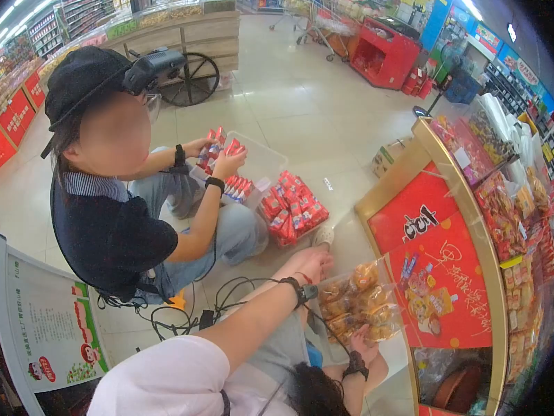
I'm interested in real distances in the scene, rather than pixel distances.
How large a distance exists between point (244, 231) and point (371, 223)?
2.892ft

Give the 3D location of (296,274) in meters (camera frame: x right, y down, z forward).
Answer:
(0.052, 0.168, 0.525)

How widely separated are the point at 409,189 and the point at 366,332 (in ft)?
2.137

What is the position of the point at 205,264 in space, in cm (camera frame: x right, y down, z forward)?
(-21.0, 16.9, 59.0)

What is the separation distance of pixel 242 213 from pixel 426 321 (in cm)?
108.0

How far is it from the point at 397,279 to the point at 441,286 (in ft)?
1.063

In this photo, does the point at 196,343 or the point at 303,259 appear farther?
the point at 303,259

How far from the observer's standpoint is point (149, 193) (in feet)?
2.107

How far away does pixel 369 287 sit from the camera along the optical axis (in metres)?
0.666

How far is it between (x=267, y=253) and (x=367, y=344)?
0.641 metres

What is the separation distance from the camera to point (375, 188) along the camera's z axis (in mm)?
1185

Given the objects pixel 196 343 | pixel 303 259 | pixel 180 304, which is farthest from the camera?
pixel 180 304

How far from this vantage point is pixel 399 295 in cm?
99.4

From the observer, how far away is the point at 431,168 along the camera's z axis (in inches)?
26.13

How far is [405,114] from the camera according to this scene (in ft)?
7.160

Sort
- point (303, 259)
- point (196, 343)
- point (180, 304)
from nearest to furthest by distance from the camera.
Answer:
point (196, 343) → point (303, 259) → point (180, 304)

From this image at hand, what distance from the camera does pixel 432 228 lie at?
74.6 centimetres

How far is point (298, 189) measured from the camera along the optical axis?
108.9 centimetres

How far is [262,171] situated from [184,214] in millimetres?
484

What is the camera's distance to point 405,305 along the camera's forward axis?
37.48 inches

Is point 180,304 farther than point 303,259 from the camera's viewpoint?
Yes

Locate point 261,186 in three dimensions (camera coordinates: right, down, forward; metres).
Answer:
(-0.069, -0.099, 0.972)
